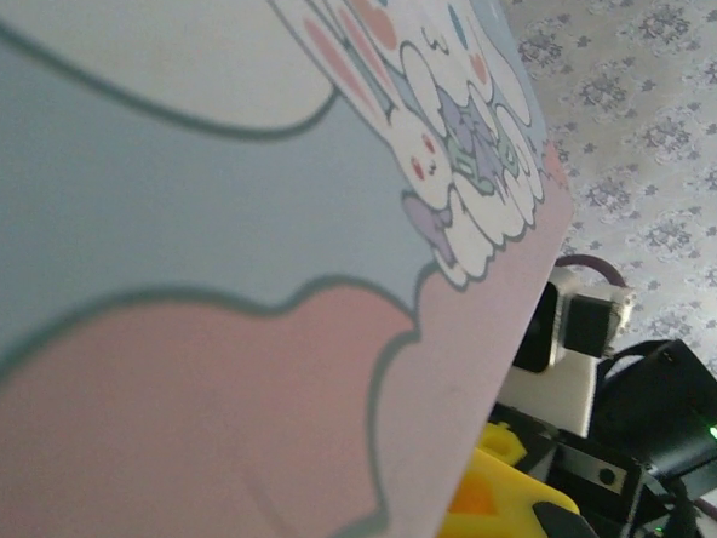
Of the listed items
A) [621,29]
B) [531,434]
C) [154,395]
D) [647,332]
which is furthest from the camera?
[647,332]

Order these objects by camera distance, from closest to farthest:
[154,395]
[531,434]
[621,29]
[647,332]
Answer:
[154,395], [531,434], [621,29], [647,332]

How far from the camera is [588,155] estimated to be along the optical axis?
1.792 feet

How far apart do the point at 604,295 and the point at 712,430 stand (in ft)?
0.311

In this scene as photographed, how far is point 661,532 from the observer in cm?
24.5

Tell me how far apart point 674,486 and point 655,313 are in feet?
1.310

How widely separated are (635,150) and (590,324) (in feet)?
1.455

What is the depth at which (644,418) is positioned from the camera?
0.230 meters

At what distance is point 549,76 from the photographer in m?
0.534

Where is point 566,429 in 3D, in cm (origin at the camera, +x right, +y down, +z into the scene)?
(8.9, 6.9, 19.9)

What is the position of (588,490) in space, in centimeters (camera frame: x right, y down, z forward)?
(9.2, 8.9, 18.5)

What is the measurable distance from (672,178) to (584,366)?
1.496ft

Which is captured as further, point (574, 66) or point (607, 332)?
point (574, 66)

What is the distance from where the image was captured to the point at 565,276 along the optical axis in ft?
0.633

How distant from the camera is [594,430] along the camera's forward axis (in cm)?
24.2

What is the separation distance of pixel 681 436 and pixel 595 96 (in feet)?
1.412

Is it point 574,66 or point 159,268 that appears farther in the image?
point 574,66

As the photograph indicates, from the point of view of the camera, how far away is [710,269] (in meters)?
0.551

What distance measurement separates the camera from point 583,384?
19.7cm

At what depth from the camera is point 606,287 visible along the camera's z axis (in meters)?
0.206

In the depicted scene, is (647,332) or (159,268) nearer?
(159,268)

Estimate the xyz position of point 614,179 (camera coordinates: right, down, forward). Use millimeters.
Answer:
(301, -105, 547)

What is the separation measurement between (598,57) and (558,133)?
0.295 feet
